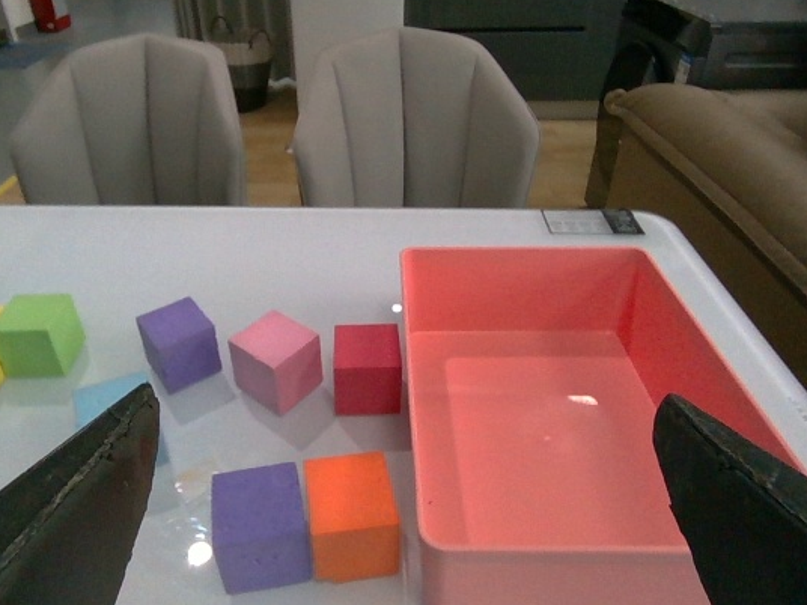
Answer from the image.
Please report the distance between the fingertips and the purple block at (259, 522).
Roughly 0.34 metres
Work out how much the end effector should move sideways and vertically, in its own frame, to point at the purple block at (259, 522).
0.07 metres left, 0.27 metres down
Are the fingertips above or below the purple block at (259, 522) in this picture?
Above
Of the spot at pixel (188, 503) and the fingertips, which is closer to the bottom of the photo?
The spot at pixel (188, 503)
